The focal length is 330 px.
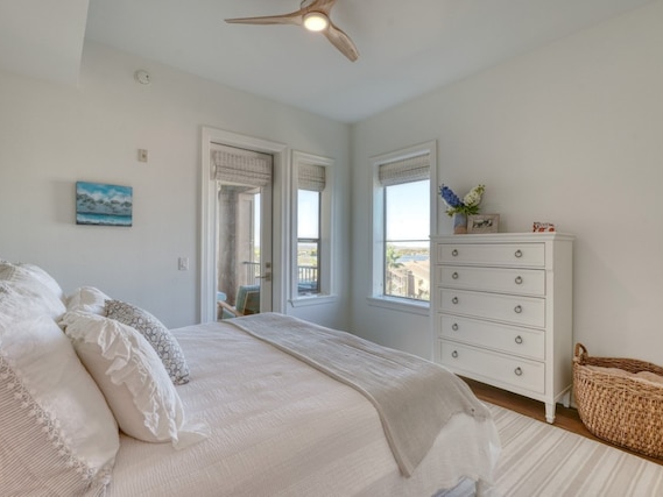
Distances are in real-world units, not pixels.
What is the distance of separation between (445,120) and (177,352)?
10.2ft

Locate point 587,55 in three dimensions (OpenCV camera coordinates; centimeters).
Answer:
(185, -140, 244)

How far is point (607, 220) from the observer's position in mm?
2373

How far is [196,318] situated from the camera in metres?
3.04

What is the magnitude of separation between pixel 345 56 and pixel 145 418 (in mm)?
2617

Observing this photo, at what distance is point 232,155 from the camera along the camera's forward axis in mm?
3313

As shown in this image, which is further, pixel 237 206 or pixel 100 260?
pixel 237 206

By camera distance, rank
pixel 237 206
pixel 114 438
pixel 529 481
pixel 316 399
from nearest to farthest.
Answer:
pixel 114 438, pixel 316 399, pixel 529 481, pixel 237 206

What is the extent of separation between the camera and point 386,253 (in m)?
4.02

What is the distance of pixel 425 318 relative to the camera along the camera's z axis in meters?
3.44

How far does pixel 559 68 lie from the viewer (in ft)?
8.41

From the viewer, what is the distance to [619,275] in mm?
2323

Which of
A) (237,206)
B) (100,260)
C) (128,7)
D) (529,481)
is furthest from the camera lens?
(237,206)

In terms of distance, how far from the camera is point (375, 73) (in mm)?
3000

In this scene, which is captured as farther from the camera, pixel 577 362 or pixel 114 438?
pixel 577 362

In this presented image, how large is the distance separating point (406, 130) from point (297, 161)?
1.23 m

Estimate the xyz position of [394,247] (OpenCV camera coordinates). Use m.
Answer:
(0.74, -0.01, 3.93)

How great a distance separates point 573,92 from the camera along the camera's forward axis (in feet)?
8.22

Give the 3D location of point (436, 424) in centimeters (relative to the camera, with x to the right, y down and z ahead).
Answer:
(42, 70, 133)

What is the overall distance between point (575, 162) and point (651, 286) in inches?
38.7

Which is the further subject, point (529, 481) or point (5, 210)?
point (5, 210)

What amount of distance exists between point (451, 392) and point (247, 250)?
3070 millimetres

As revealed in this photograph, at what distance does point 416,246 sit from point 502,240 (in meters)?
1.26
